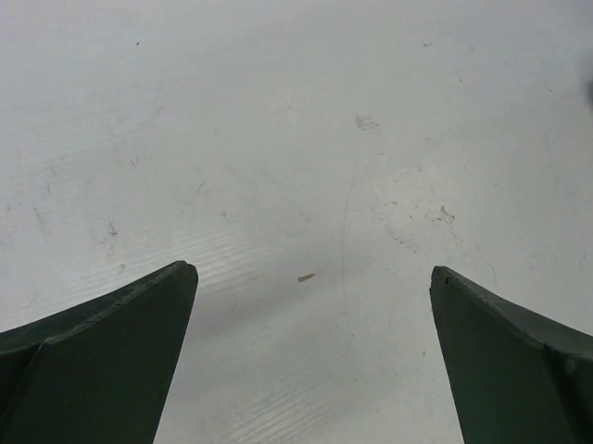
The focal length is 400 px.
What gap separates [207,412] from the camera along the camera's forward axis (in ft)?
0.802

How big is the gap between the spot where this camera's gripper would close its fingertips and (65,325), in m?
0.082

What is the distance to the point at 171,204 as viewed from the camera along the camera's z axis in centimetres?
26.4

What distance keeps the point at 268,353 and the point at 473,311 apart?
181 mm

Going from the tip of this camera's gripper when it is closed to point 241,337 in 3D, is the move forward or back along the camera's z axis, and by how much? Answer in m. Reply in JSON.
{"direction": "forward", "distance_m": 0.109}

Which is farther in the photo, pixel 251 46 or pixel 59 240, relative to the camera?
pixel 251 46

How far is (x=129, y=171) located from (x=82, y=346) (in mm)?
196

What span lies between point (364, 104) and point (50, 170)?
8.70 inches

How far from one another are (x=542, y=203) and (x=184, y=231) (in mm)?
302

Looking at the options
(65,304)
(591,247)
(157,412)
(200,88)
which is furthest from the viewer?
(591,247)

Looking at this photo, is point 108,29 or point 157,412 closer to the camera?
point 157,412

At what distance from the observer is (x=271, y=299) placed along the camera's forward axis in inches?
10.53

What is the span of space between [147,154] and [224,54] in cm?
9.3

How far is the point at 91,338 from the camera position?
0.289 feet

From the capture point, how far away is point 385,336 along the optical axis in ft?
0.922

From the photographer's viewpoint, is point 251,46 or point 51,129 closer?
point 51,129

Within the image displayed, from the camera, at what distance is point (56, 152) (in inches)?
9.99

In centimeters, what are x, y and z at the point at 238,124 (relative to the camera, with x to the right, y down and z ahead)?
(-4.0, -6.9, 28.6)

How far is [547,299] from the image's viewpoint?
0.322 metres

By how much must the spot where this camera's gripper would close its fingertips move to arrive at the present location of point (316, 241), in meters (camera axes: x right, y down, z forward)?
(0.009, -0.005, 0.134)

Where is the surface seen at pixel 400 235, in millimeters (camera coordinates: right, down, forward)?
(80, 10, 300)

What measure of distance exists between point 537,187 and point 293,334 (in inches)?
10.02

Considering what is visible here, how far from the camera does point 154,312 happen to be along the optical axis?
0.118 meters

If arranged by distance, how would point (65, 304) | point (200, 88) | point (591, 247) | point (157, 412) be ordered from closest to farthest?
point (157, 412), point (65, 304), point (200, 88), point (591, 247)

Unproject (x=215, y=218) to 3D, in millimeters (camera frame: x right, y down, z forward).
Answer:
(-53, -2, 269)

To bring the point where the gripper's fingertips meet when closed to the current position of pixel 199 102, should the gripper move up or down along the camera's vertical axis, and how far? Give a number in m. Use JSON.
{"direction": "up", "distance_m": 0.101}

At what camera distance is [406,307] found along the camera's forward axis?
290 millimetres
